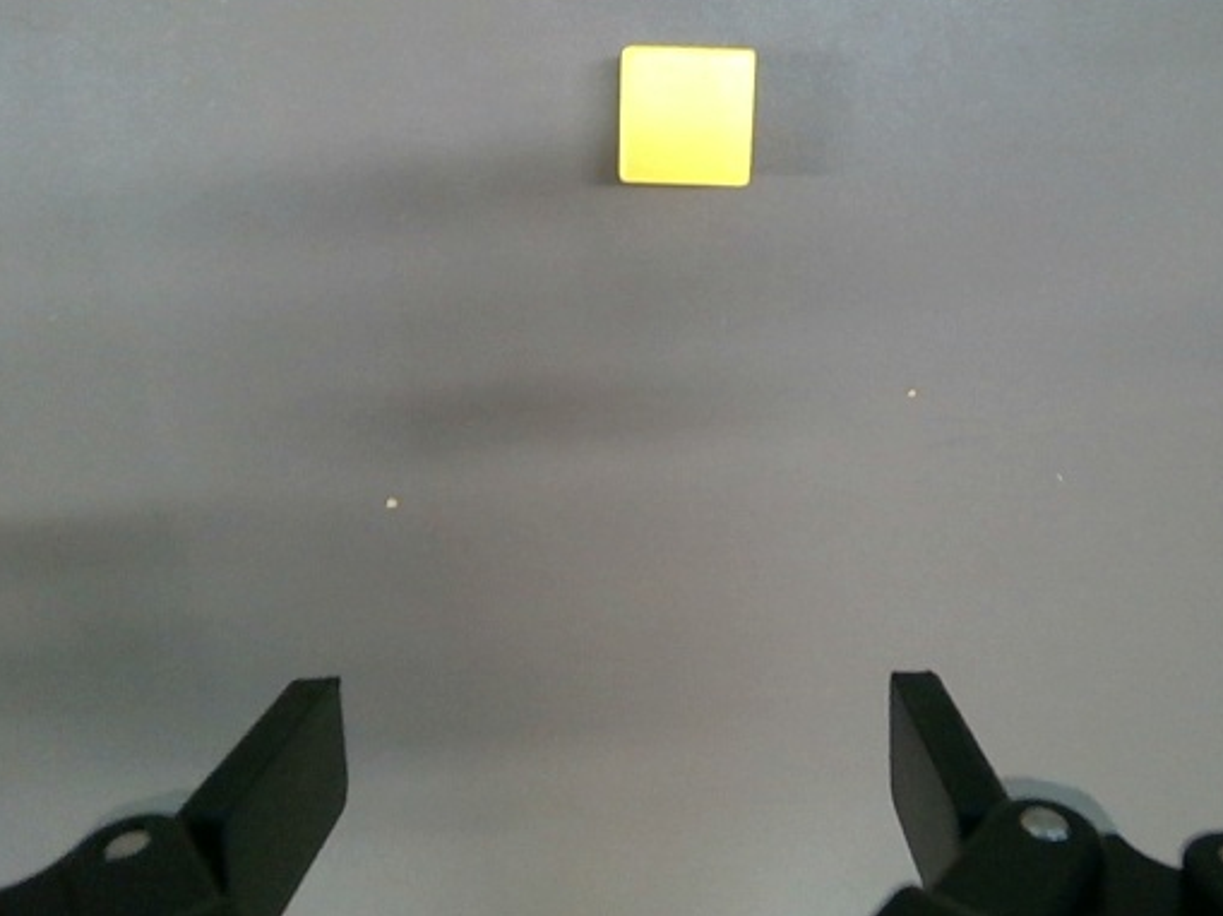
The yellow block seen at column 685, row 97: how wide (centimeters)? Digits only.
4.9
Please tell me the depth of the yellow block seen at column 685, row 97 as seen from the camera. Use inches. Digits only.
13.5
